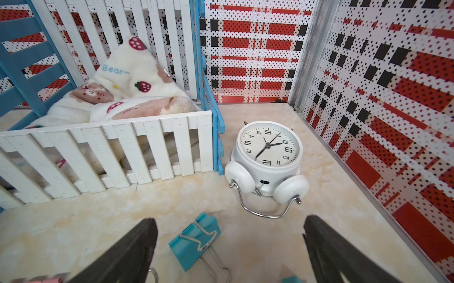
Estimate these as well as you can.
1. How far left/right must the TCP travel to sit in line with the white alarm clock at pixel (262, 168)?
1.8 inches to the right
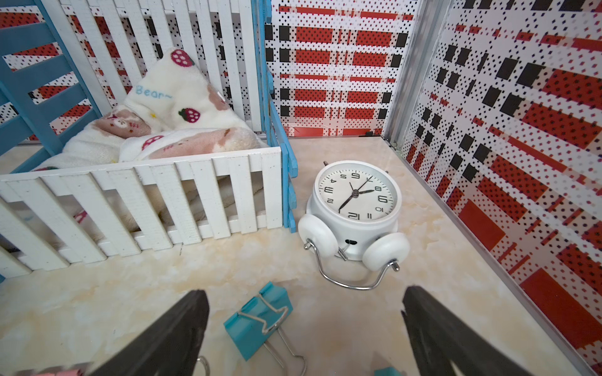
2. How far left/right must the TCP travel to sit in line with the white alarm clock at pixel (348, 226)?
1.8 inches to the right
